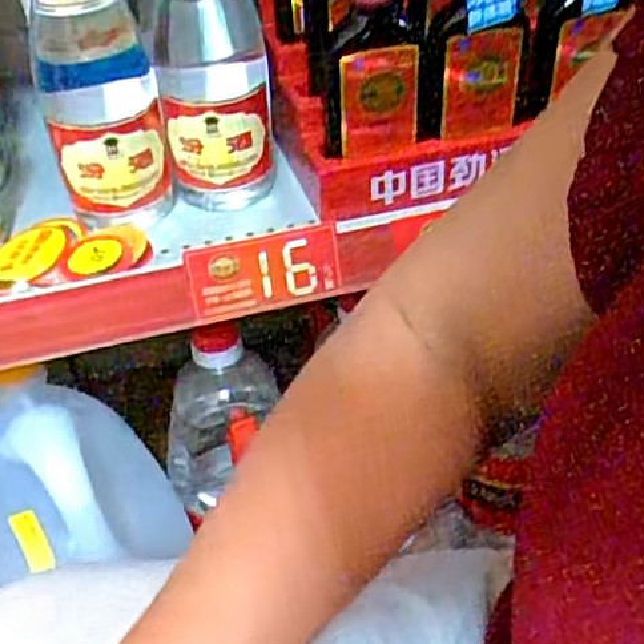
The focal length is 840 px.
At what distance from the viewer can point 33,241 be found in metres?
0.570

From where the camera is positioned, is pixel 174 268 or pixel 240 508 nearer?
pixel 240 508

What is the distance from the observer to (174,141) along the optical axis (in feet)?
1.859

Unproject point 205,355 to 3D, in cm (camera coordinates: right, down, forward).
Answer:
(-8.7, 2.5, 62.9)

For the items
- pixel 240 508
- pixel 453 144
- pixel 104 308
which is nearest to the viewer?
pixel 240 508

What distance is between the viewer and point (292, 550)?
32.7 centimetres

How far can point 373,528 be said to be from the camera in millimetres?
344

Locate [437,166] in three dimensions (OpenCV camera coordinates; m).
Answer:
(0.079, -0.107, 0.582)

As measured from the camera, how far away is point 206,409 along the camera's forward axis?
709 millimetres

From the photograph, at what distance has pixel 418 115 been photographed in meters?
0.562

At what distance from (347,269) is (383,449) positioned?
225 mm

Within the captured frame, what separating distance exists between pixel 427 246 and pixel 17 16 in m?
0.431

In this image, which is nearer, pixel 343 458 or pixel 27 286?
pixel 343 458

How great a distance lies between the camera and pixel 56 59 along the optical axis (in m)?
0.581

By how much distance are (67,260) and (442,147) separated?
0.261m

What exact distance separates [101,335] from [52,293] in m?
0.039

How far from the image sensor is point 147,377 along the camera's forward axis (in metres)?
0.676

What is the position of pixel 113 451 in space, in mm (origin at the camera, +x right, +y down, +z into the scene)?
(-158, 99, 640)

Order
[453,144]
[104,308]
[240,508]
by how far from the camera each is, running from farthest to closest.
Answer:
1. [453,144]
2. [104,308]
3. [240,508]

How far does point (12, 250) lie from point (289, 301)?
0.609 ft

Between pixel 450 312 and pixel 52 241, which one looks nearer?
pixel 450 312

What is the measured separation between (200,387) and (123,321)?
0.596 feet

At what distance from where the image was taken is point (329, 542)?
335 millimetres
